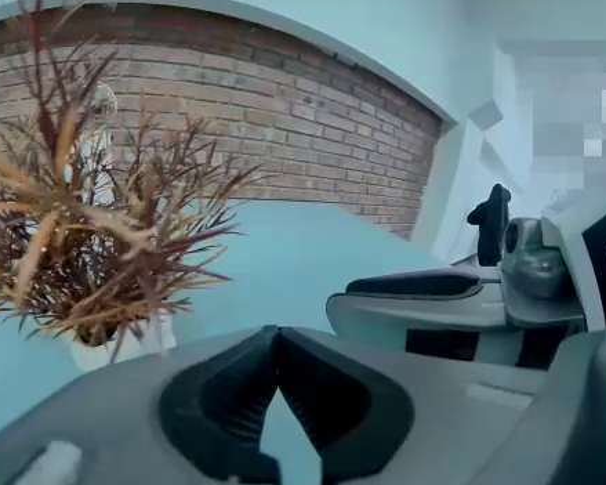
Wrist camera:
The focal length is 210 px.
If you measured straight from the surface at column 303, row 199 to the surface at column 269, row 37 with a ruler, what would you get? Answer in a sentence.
I'd say 67.0 cm.

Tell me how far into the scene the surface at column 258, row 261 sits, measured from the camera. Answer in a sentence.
I'd estimate 39.8 cm.

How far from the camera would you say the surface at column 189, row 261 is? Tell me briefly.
Approximately 34.2 cm.

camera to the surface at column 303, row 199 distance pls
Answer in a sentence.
I'd say 92.6 cm.

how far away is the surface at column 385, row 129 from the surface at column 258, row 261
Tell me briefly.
Somewhere around 102.4 cm.

